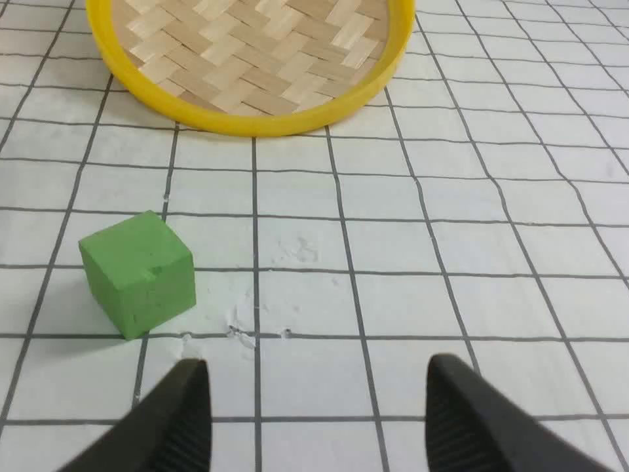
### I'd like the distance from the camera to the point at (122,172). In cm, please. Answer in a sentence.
From where the picture was taken, the point at (122,172) is about 33.2 cm away.

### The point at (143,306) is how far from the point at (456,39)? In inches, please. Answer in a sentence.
Between the point at (456,39) and the point at (143,306), the distance is 14.7 in.

